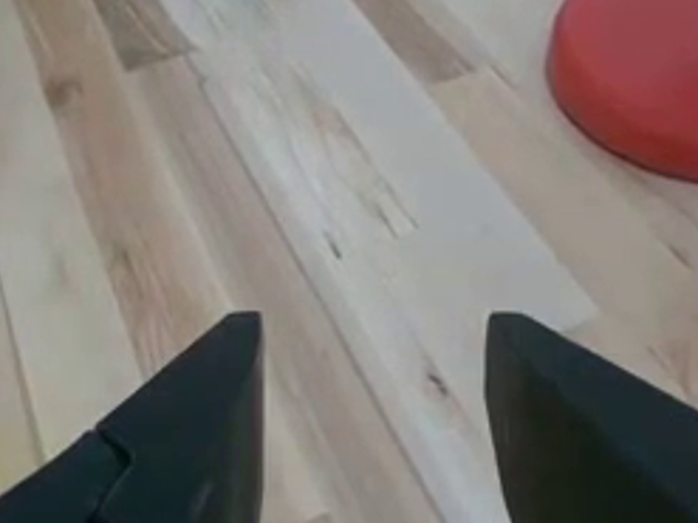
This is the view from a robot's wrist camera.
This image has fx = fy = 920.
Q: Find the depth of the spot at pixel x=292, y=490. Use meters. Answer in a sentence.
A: The camera is separated from the spot at pixel x=292, y=490 by 0.331 meters.
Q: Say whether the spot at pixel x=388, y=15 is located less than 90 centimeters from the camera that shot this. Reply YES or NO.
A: YES.
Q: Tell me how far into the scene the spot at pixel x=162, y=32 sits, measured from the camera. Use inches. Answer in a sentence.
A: Looking through the camera, the spot at pixel x=162, y=32 is about 19.5 inches away.
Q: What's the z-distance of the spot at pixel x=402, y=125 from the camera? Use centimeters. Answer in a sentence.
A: The z-distance from the camera to the spot at pixel x=402, y=125 is 44.3 centimeters.
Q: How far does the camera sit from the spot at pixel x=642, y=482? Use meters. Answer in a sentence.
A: The z-distance from the camera to the spot at pixel x=642, y=482 is 0.071 meters.
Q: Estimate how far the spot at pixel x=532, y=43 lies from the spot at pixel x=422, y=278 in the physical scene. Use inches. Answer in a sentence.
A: The actual distance between the spot at pixel x=422, y=278 and the spot at pixel x=532, y=43 is close to 6.4 inches.
